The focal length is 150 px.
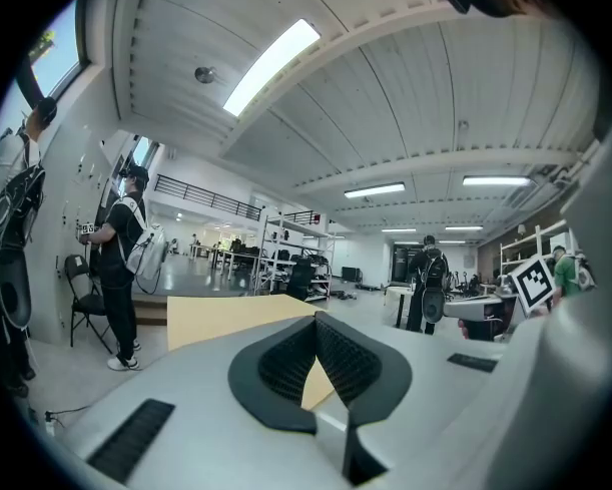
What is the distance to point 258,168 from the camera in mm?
2792

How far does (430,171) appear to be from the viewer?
188.5 cm

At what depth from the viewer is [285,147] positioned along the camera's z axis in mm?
2178

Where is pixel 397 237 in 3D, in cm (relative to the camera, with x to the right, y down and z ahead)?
(350.3, -26.2, 526.4)

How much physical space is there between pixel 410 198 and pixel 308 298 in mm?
3474

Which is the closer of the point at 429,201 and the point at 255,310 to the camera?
the point at 255,310

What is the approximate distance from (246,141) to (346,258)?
5.086 metres

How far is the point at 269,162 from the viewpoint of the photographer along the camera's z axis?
8.698 ft

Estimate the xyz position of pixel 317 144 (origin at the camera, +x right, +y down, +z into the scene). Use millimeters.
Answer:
(155, -1493, 1998)

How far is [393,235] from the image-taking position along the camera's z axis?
5.254 metres

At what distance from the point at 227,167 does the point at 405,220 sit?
5.323 m

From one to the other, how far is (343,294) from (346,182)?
325.8cm

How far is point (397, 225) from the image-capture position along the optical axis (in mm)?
4920

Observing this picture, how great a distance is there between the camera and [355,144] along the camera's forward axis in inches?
74.31

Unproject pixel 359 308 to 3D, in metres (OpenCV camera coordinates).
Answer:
(1.307, 1.577, 3.477)

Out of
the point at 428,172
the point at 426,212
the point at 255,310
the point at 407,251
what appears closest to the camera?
the point at 255,310

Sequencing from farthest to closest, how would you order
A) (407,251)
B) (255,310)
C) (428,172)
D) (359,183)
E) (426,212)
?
(407,251)
(426,212)
(359,183)
(428,172)
(255,310)

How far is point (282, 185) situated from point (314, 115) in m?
1.921

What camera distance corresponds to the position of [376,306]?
3.686 metres

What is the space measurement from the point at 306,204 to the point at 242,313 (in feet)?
11.364

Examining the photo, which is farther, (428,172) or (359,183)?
(359,183)

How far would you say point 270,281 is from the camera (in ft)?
9.627

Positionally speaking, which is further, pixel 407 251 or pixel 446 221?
pixel 407 251
